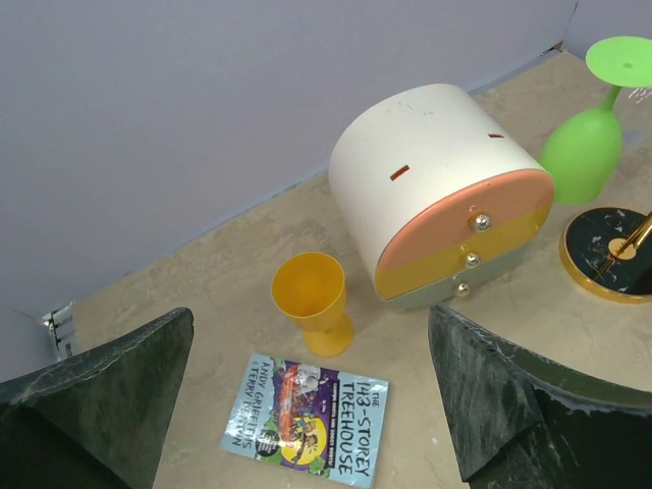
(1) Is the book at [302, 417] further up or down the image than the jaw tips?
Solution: Down.
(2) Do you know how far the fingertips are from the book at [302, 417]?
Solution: Approximately 414mm.
